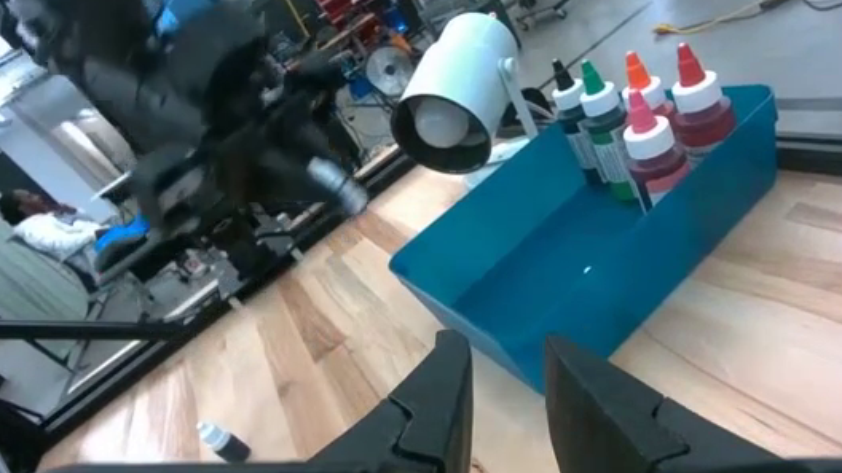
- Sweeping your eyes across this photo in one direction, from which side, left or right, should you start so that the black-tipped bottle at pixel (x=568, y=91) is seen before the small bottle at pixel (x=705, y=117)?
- Left
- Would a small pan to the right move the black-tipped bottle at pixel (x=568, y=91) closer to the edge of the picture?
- No
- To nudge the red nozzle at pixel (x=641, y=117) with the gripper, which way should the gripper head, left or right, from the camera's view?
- Right
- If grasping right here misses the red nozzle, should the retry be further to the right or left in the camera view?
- Right
